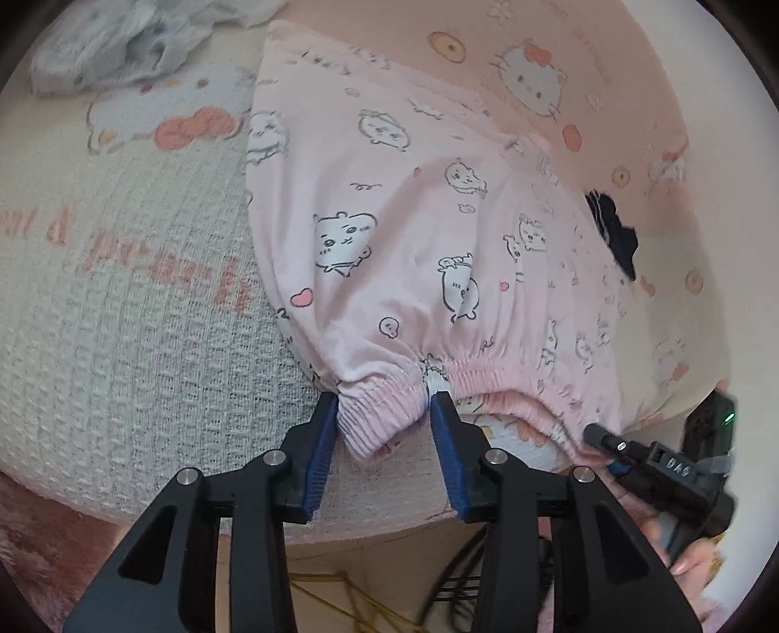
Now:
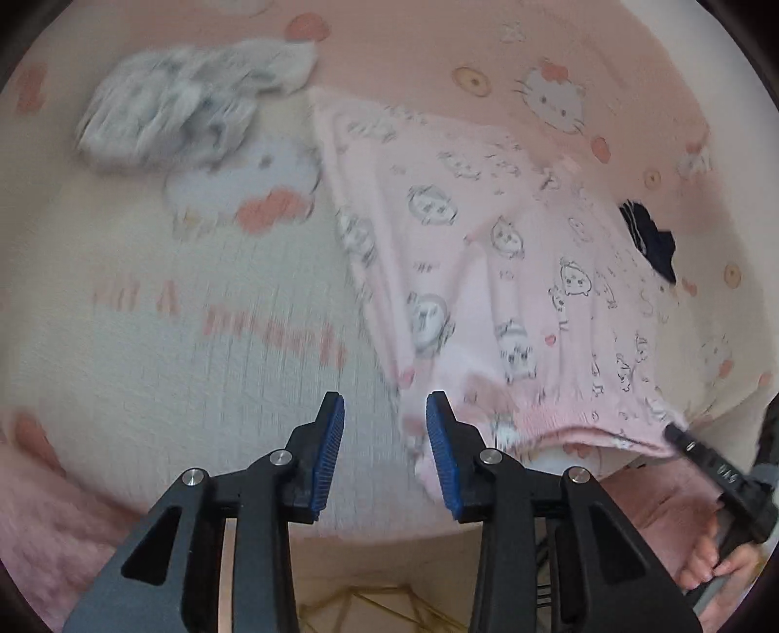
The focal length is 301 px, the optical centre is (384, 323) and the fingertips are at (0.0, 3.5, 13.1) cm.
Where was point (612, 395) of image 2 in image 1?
[563, 369]
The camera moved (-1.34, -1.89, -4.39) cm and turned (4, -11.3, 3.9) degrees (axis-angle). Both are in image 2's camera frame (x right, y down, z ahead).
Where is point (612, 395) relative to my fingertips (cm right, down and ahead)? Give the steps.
Same point in image 1: (563, 369)
Lens distortion: too large to triangulate
Depth by eye ~ 22.4 cm
Right of the camera ~ 22.2 cm
Down from the camera ~ 7.1 cm
Offset = (right, down, depth) - fingertips = (22.2, 7.1, 22.4) - (0.0, 3.5, 13.1) = (22.2, 3.6, 9.3) cm
If I closed now, would that point be between the fingertips? no
